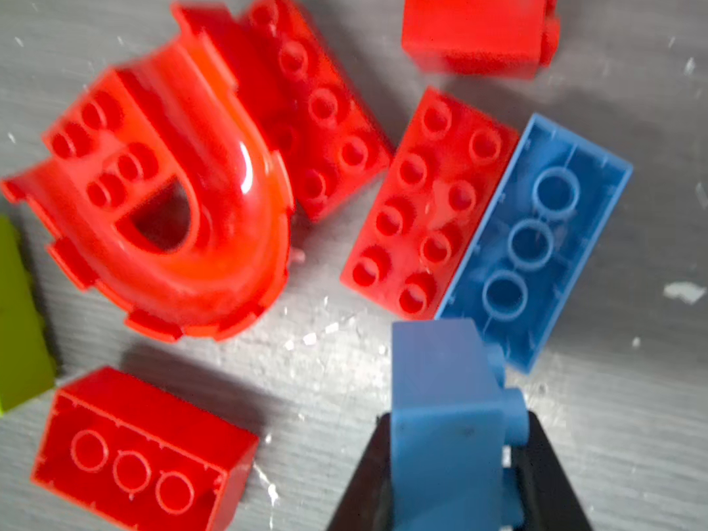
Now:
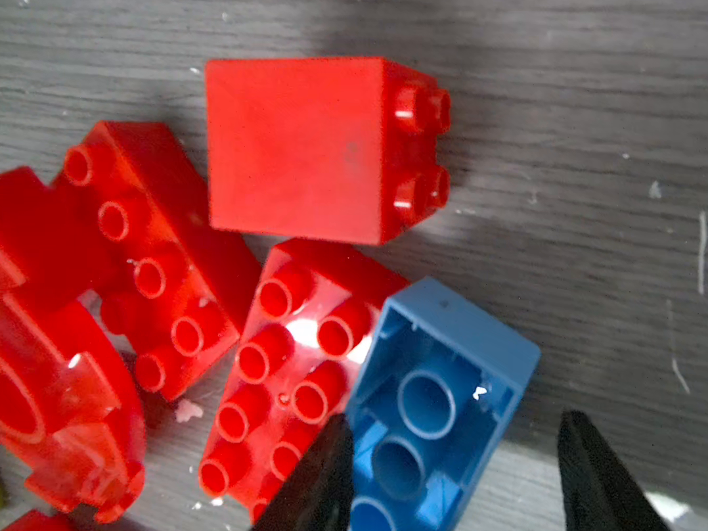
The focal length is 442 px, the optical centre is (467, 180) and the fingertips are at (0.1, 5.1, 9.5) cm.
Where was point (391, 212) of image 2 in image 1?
[545, 39]
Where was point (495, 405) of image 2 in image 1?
[612, 183]
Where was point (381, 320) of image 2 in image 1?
[525, 134]
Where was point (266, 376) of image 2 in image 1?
[422, 182]
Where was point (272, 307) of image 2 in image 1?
[433, 126]
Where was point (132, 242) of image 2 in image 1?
[306, 77]
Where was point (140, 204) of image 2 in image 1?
[310, 50]
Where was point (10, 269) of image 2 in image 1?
[227, 75]
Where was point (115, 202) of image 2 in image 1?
[291, 45]
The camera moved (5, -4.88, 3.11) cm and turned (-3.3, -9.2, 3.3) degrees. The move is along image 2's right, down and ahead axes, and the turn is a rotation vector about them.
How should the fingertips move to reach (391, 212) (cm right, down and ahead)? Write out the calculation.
Same point in image 1: (545, 39)
Lens distortion: small
With the camera's turn undone = (545, 39) rotated by (3.3, 9.2, -3.3) degrees = (614, -3)
Parallax in x = 614 − 391 = 223 px
Pixels from centre = 614 − 467 = 147 px
Depth = (focal length × move right − pixels from centre × move ahead) ÷ parallax = (442 × 5 − 147 × 3.11) ÷ 223 = (2210 − 457.17) ÷ 223 = 1752.83 ÷ 223 = 7.9 cm
Right of the camera = (x − centre x) × depth ÷ focal length = (391 − 467) × 7.9 ÷ 442 = -1.4 cm
Down from the camera = (y − centre y) × depth ÷ focal length = (212 − 180) × 7.9 ÷ 442 = 0.6 cm
Offset = (right, down, depth) − fingertips = (-1.4, 0.6, 7.9) − (0.1, 5.1, 9.5) = (-1.5, -4.5, -1.6) cm
Would the fingertips close on that exact spot? no
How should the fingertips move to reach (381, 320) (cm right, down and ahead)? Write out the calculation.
Same point in image 1: (525, 134)
Lens distortion: small
With the camera's turn undone = (525, 134) rotated by (3.3, 9.2, -3.3) degrees = (597, 100)
Parallax in y = 100 − 320 = -220 px
Pixels from centre = 100 − 180 = -80 px
Depth = (focal length × move down − pixels from centre × move ahead) ÷ parallax = (442 × (-4.88) − (-80) × 3.11) ÷ (-220) = (-2156.96 − (-248.8)) ÷ (-220) = -1908.16 ÷ (-220) = 8.7 cm
Right of the camera ≈ -1.7 cm
Down from the camera ≈ 2.6 cm
Offset = (right, down, depth) − fingertips = (-1.7, 2.6, 8.7) − (0.1, 5.1, 9.5) = (-1.8, -2.5, -0.8) cm
Would the fingertips close on that exact spot? no
